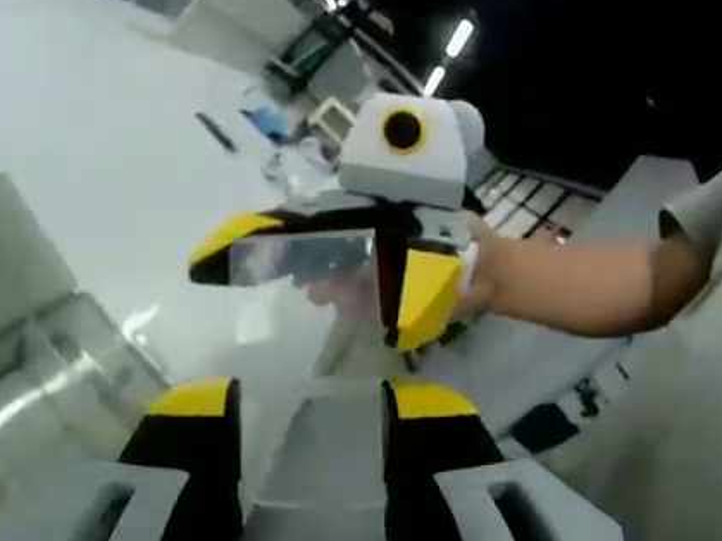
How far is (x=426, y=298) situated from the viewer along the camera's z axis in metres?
0.116

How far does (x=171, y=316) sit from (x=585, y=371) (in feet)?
5.772

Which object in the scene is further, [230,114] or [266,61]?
[266,61]

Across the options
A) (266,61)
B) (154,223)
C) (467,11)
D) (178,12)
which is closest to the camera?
(154,223)

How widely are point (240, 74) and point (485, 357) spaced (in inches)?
87.12

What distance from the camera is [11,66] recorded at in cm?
25.1

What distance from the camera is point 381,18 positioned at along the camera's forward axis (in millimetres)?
4489

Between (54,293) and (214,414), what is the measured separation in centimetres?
18.4

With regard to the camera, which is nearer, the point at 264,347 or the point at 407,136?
the point at 264,347

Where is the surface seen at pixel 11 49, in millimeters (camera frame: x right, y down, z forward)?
(-485, -302, 260)

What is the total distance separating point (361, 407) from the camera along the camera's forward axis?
0.361 ft

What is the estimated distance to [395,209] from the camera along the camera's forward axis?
0.710ft

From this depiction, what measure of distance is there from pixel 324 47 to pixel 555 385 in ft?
7.475

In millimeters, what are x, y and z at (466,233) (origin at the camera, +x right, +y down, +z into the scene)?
(54, -18, 181)

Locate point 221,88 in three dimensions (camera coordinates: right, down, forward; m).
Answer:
(-0.410, -0.545, 0.947)

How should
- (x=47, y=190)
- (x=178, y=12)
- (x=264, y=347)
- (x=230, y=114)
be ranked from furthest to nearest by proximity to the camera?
(x=178, y=12) > (x=230, y=114) > (x=47, y=190) > (x=264, y=347)

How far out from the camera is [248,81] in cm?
136.8

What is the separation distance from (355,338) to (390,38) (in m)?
5.805

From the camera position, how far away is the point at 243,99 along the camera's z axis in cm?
104.5

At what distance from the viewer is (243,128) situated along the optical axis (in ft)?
2.749

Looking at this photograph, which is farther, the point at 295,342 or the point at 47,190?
the point at 47,190

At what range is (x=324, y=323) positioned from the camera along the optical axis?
111 millimetres

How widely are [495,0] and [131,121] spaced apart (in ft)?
12.985
